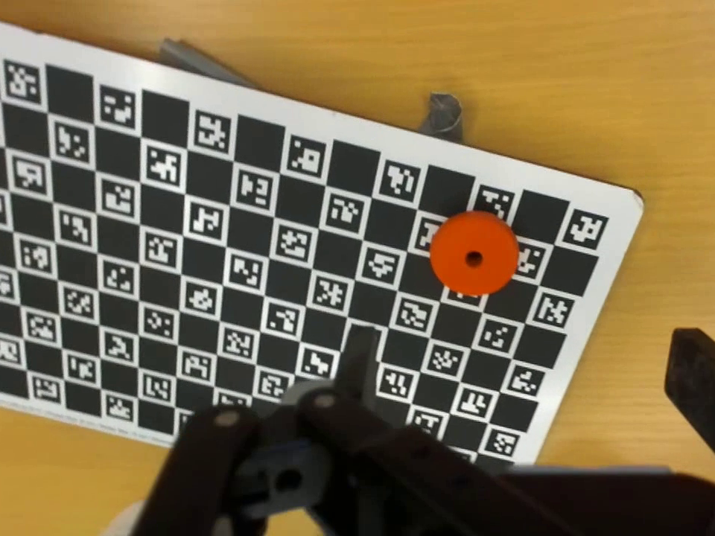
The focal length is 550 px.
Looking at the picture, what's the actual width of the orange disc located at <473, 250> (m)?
about 0.037 m
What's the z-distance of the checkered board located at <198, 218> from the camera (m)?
about 0.244 m
